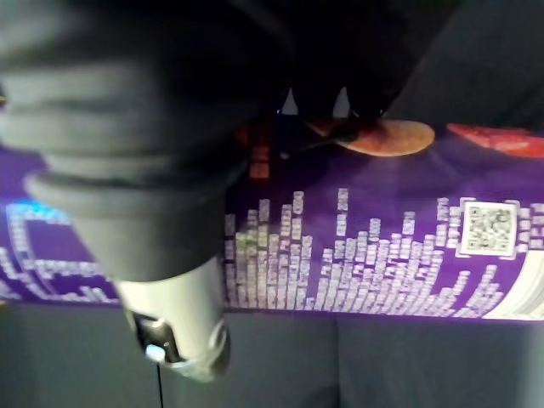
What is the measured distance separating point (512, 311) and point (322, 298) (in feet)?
0.198

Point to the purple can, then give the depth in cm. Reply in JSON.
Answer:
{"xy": [382, 263], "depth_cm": 7.2}

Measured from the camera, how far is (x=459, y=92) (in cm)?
16.1

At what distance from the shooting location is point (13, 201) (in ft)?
0.224

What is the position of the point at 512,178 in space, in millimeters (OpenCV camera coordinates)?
(70, -10, 72)

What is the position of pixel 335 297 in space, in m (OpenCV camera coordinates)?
(0.021, 0.025, 0.077)

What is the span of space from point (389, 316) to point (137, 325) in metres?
0.076

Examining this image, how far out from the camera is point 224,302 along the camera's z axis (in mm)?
80

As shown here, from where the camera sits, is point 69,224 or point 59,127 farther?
point 69,224

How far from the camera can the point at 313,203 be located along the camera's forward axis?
0.070 meters

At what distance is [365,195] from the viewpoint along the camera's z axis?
0.071 meters

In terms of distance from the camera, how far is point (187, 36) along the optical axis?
41 mm

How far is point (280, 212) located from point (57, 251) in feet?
0.211

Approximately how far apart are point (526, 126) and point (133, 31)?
0.179 metres

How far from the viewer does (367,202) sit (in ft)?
0.231

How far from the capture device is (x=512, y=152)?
7.6 cm

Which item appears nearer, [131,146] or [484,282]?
[131,146]

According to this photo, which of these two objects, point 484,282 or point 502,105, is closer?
point 484,282
